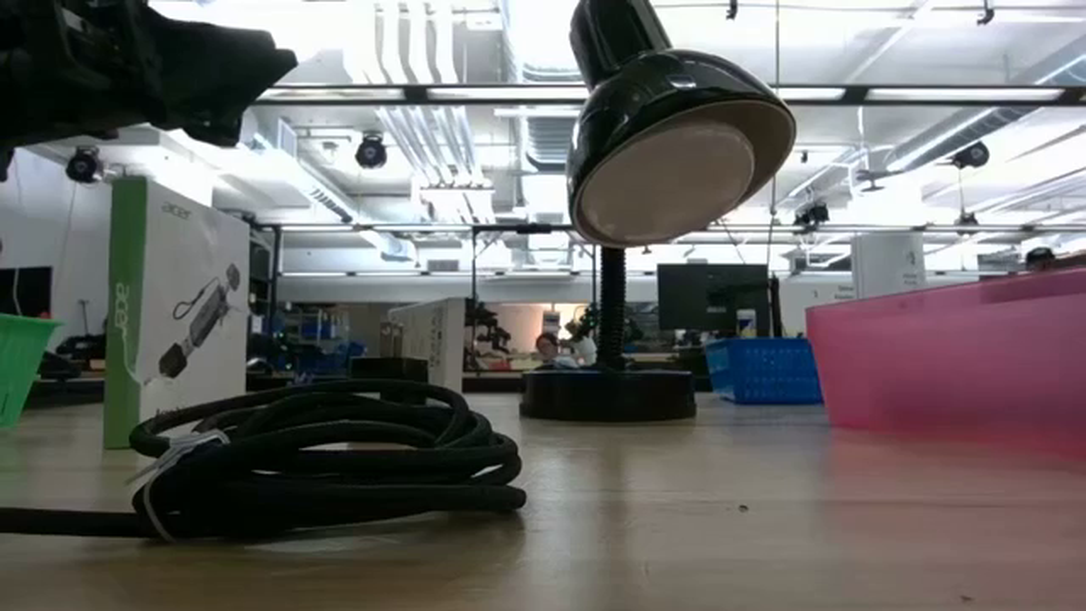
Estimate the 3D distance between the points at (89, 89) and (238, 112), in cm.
10.8
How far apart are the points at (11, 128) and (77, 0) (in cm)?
9.3
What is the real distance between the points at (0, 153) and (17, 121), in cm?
4.4
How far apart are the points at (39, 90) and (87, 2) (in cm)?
6.2
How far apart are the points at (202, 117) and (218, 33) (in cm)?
8.7
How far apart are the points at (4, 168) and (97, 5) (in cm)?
13.2
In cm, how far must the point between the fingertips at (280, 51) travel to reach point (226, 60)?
3.7
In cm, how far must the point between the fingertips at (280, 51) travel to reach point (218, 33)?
3.7
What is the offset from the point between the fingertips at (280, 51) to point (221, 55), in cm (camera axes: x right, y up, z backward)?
-2.5, -1.4, 2.5
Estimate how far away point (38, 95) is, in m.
0.342
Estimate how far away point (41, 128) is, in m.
0.357
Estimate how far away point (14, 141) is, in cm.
36.5
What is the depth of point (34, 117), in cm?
35.0
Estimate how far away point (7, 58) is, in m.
0.340
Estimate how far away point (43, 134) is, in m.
0.363
